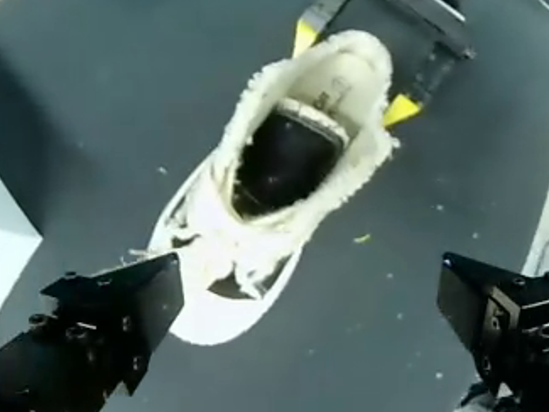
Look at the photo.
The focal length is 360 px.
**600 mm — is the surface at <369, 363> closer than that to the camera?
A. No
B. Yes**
B

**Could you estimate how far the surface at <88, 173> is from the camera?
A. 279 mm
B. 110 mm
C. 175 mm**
A

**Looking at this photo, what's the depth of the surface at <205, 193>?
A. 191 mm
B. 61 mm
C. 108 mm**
A

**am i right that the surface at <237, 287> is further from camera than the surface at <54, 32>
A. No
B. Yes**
A

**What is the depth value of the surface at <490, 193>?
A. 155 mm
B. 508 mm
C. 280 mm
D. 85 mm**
C

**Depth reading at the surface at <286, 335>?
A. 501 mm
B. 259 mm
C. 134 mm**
B

